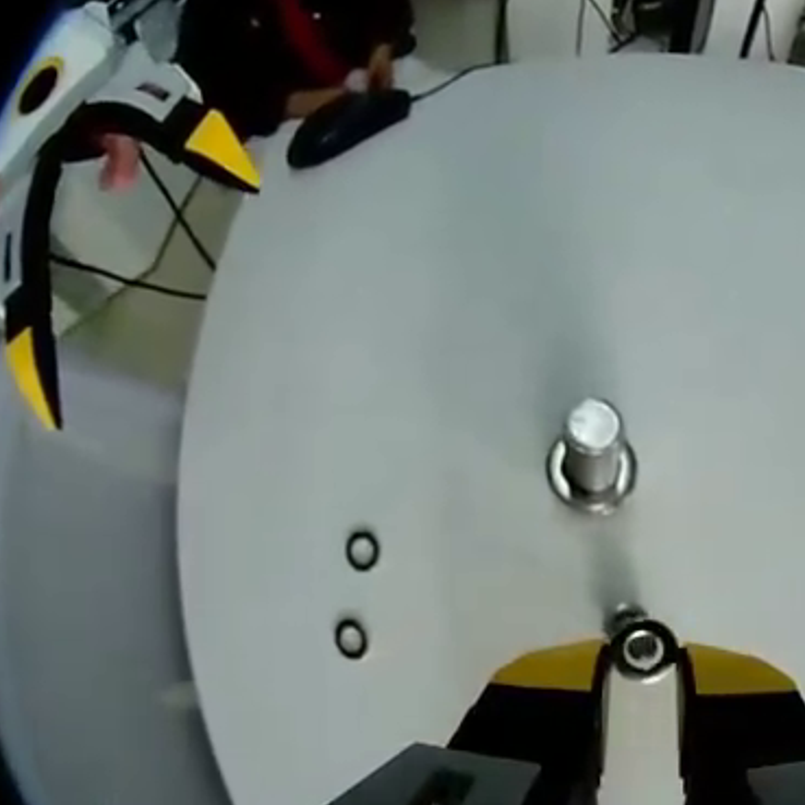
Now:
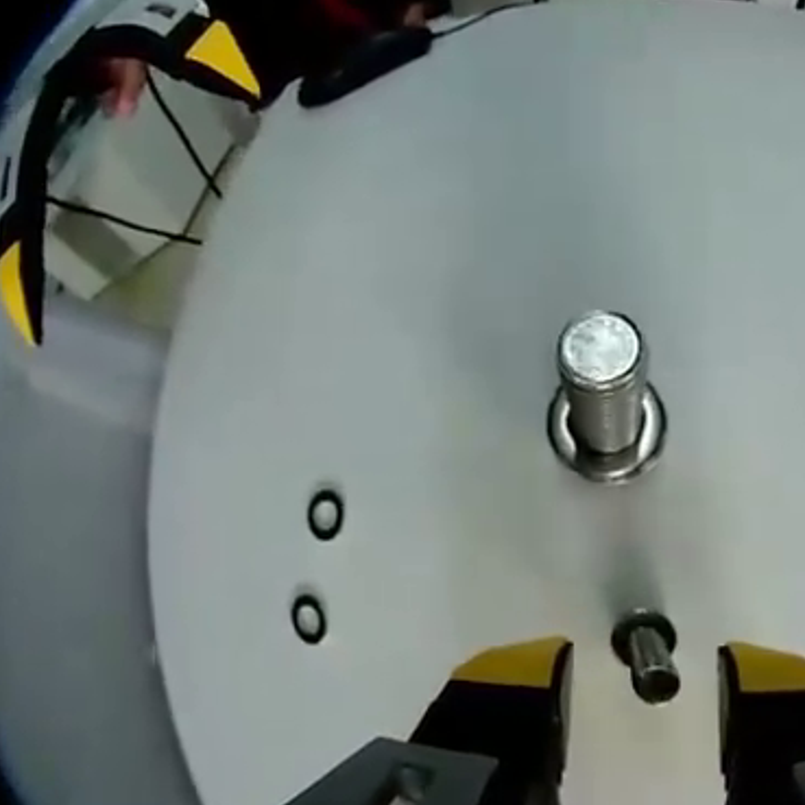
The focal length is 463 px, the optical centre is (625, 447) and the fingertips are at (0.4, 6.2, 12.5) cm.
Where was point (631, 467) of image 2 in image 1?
[612, 501]
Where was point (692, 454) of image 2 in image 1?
[660, 488]
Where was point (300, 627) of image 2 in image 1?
[343, 646]
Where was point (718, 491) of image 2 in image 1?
[683, 517]
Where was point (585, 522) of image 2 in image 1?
[579, 547]
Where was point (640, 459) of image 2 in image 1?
[619, 493]
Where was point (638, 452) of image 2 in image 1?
[617, 489]
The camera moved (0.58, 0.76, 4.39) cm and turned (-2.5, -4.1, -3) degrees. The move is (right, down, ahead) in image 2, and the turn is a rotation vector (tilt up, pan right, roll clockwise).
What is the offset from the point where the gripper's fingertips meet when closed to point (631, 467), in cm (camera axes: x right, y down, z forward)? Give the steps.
In image 1: (612, 501)
Lens distortion: small
Corrected for the turn = (612, 501) rotated by (2.5, 4.1, 3) degrees = (643, 481)
Shift in y = 481 − 467 = 14 px
Pixels from centre = 481 − 447 = 34 px
Depth = (focal length × move down − pixels from centre × move ahead) / shift = (463 × 0.76 − 34 × 4.39) / 14 = (351.88 − 149.26) / 14 = 202.62 / 14 = 14.5 cm
Right of the camera = (x − centre x) × depth / focal length = (631 − 625) × 14.5 / 463 = 0.2 cm
Down from the camera = (y − centre y) × depth / focal length = (467 − 447) × 14.5 / 463 = 0.6 cm
Offset = (right, down, depth) − fingertips = (0.2, 0.6, 14.5) − (0.4, 6.2, 12.5) = (-0.2, -5.6, 2.0) cm
Between the fingers? no
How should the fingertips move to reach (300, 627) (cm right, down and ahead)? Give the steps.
In image 1: (343, 646)
Lens distortion: too large to triangulate
Depth by eye ≈ 13.8 cm
Right of the camera ≈ -12.7 cm
Down from the camera ≈ 7.0 cm
Offset = (right, down, depth) − fingertips = (-12.7, 7.0, 13.8) − (0.4, 6.2, 12.5) = (-13.1, 0.8, 1.3) cm
Between the fingers? no
